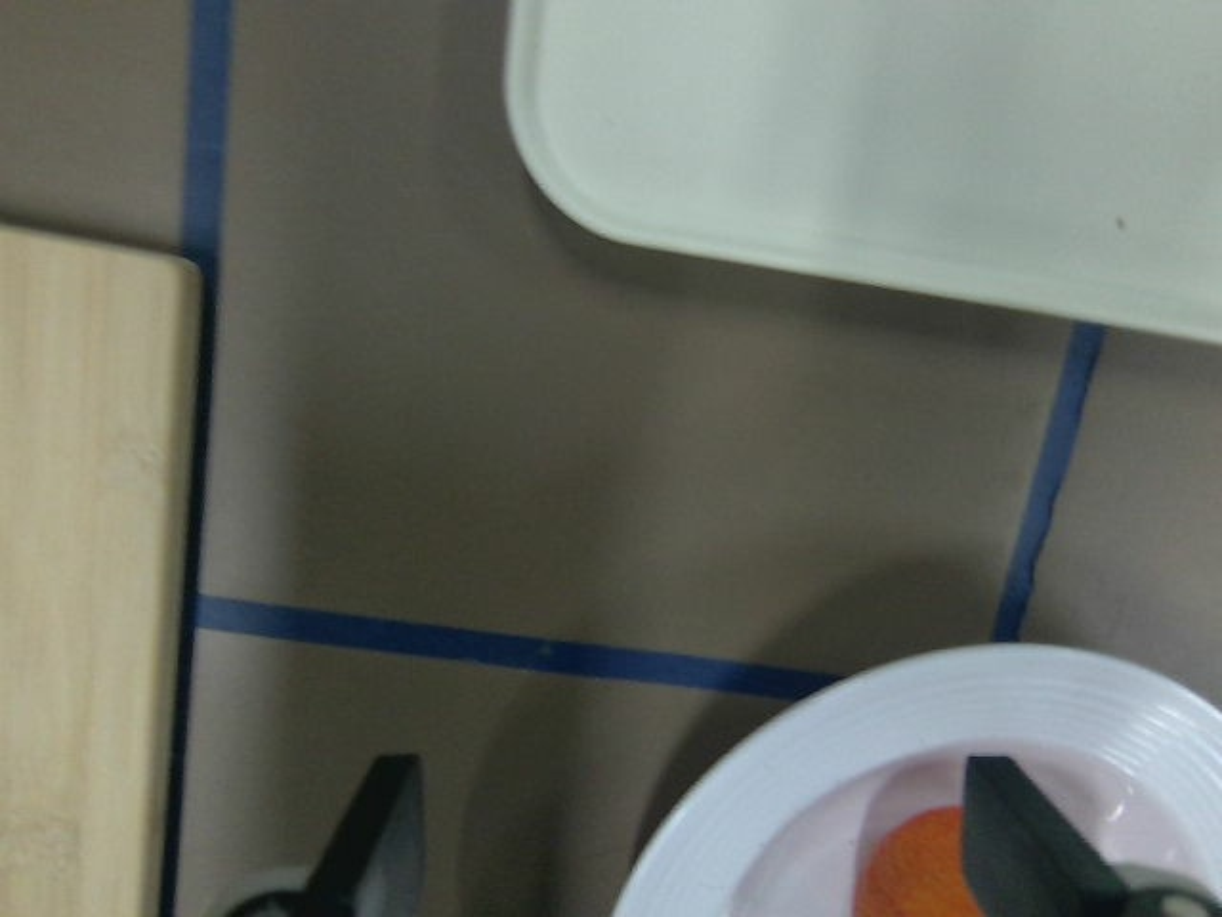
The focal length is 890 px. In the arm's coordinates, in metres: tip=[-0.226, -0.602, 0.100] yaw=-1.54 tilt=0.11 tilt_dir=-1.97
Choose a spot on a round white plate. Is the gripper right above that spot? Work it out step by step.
Round white plate: pixel (770, 839)
Going straight down, the gripper lands at: (626, 601)
Gap right in the picture ≈ 0.041 m
Gap up in the picture ≈ -0.072 m
Picture right, in the arm's axes = (cos(yaw), sin(yaw)) = (cos(-1.54), sin(-1.54)) = (0.031, -1.000)
Picture up, in the arm's axes = (-sin(yaw), cos(yaw)) = (1.000, 0.031)
Move = gap right * picture right + gap up * picture up = 0.041 * (0.031, -1.000) + (-0.072) * (1.000, 0.031) = (-0.071, -0.043) m
Goal = tip + move = (-0.226, -0.602) + (-0.071, -0.043) = (-0.297, -0.645) m
Length of the move = sqrt((-0.071)^2 + (-0.043)^2) = 0.083 m
Lined up (within 0.02 m)? 0.083 >= 0.02, so no
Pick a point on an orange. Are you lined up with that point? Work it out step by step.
Orange: pixel (913, 874)
Going straight down, the gripper lands at: (626, 601)
Gap right in the picture ≈ 0.084 m
Gap up in the picture ≈ -0.085 m
Picture right, in the arm's axes = (cos(yaw), sin(yaw)) = (cos(-1.54), sin(-1.54)) = (0.031, -1.000)
Picture up, in the arm's axes = (-sin(yaw), cos(yaw)) = (1.000, 0.031)
Move = gap right * picture right + gap up * picture up = 0.084 * (0.031, -1.000) + (-0.085) * (1.000, 0.031) = (-0.082, -0.087) m
Goal = tip + move = (-0.226, -0.602) + (-0.082, -0.087) = (-0.308, -0.689) m
Length of the move = sqrt((-0.082)^2 + (-0.087)^2) = 0.120 m
Lined up (within 0.02 m)? 0.120 >= 0.02, so no
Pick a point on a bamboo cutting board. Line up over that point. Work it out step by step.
Bamboo cutting board: pixel (100, 319)
Going straight down, the gripper lands at: (626, 601)
Gap right in the picture ≈ -0.136 m
Gap up in the picture ≈ 0.085 m
Picture right, in the arm's axes = (cos(yaw), sin(yaw)) = (cos(-1.54), sin(-1.54)) = (0.031, -1.000)
Picture up, in the arm's axes = (-sin(yaw), cos(yaw)) = (1.000, 0.031)
Move = gap right * picture right + gap up * picture up = -0.136 * (0.031, -1.000) + 0.085 * (1.000, 0.031) = (0.081, 0.139) m
Goal = tip + move = (-0.226, -0.602) + (0.081, 0.139) = (-0.145, -0.463) m
Length of the move = sqrt(0.081^2 + 0.139^2) = 0.161 m
Lined up before moving (within 0.02 m)? 0.161 >= 0.02, so no
